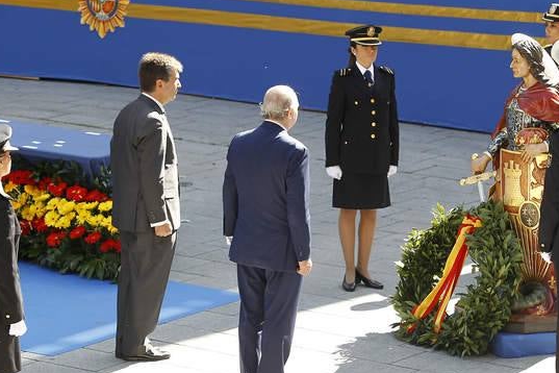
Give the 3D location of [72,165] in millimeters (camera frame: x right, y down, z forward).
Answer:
(-1708, -176, 11485)

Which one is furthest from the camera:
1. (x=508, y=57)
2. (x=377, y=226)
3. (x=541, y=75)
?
(x=508, y=57)

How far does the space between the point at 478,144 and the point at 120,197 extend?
8111 millimetres

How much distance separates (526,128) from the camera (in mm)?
8891

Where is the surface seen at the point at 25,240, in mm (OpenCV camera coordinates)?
(-2116, 447, 11591)

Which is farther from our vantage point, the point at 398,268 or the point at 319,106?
the point at 319,106

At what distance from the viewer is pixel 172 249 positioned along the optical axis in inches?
356

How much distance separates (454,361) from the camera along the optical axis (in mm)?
8931

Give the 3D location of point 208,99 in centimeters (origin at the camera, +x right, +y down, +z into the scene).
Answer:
(-97, -119, 1904)

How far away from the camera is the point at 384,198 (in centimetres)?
1074

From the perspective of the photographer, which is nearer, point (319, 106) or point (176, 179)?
point (176, 179)

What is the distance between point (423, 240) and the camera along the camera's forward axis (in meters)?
9.54

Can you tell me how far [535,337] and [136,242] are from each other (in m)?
2.63

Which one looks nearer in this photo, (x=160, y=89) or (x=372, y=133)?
(x=160, y=89)

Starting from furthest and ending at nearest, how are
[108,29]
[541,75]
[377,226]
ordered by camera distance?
[108,29]
[377,226]
[541,75]

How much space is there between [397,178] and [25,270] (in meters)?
4.65

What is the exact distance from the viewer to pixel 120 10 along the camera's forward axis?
1950 centimetres

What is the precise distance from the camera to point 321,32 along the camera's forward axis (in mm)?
17937

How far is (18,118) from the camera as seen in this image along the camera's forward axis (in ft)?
57.9

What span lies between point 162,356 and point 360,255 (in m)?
2.29

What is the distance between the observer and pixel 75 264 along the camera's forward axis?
36.5 ft

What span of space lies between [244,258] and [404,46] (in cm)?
968

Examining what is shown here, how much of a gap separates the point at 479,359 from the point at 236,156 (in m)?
2.19
